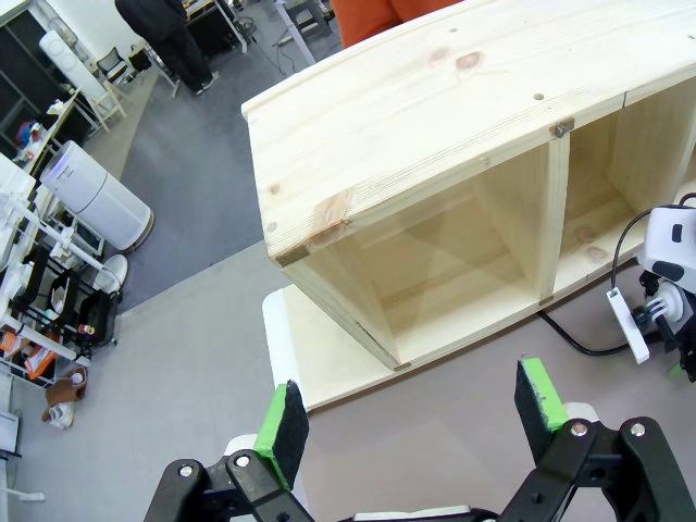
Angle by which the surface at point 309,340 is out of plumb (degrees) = 88 degrees
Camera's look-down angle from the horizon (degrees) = 53 degrees
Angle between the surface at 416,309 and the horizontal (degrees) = 2 degrees
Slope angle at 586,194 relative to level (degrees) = 1 degree
